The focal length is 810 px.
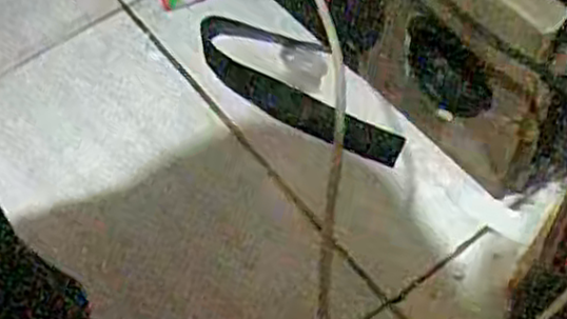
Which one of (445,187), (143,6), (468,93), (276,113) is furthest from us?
(143,6)

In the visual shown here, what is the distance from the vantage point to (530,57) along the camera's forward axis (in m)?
0.541

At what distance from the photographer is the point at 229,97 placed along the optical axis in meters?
0.777

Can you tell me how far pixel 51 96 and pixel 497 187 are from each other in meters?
0.447

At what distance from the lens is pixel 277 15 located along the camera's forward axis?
84.1 centimetres

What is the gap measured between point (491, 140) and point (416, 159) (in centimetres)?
7.8

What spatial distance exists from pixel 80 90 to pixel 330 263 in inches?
12.84

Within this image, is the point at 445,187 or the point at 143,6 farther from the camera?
the point at 143,6

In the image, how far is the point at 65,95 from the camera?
0.819 metres

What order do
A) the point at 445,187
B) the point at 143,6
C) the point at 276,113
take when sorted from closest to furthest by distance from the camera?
1. the point at 445,187
2. the point at 276,113
3. the point at 143,6

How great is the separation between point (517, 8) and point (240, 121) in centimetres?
32.2

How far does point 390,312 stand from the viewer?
0.652m

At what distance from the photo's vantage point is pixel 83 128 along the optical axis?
0.792m

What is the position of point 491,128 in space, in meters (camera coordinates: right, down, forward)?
(0.166, -0.024, 0.637)

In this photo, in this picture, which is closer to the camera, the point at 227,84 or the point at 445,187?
the point at 445,187

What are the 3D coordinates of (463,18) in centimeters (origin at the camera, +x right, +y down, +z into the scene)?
(12.4, -9.7, 55.1)

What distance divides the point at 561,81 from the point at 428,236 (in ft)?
0.597

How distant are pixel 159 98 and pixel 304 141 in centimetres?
16.2

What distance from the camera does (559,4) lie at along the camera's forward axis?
1.603 feet

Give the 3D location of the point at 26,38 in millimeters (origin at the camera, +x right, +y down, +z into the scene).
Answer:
(-268, -127, 853)

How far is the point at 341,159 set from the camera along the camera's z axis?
2.345ft

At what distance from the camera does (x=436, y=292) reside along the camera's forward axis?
650mm

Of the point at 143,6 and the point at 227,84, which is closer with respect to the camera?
the point at 227,84
